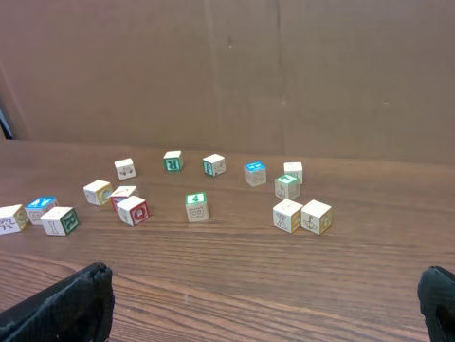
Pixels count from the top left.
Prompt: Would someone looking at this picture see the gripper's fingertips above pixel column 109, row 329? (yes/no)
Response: yes

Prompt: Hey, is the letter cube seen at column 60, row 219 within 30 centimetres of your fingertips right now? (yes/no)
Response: no

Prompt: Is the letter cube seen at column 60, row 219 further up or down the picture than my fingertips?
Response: up

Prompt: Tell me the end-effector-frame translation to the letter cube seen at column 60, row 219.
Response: left: 29.5 centimetres / down: 16.6 centimetres / forward: 27.9 centimetres

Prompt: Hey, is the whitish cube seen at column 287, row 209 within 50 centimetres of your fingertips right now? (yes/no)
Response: yes

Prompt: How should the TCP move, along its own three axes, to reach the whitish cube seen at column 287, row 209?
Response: right: 1.8 centimetres / down: 14.6 centimetres / forward: 27.7 centimetres

